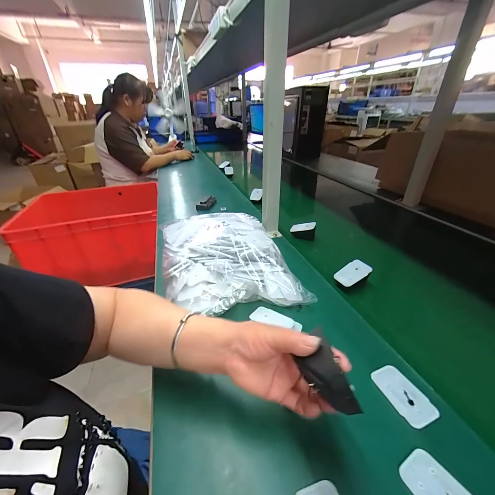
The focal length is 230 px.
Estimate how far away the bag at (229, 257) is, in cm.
51.1
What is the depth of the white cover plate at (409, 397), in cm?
30.2
